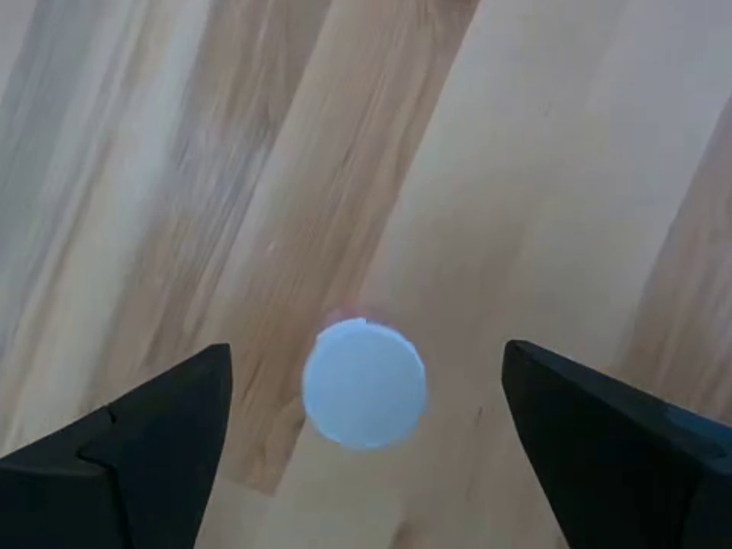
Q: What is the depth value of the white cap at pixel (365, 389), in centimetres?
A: Its depth is about 11.1 centimetres.
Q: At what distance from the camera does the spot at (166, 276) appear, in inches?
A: It's about 6.4 inches away.
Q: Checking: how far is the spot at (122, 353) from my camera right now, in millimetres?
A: It's 163 millimetres away.
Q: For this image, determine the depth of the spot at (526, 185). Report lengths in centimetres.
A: The depth is 17.3 centimetres.
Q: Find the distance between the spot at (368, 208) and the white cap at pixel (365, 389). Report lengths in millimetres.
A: About 75 millimetres apart.
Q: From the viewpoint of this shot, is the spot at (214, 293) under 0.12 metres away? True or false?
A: false
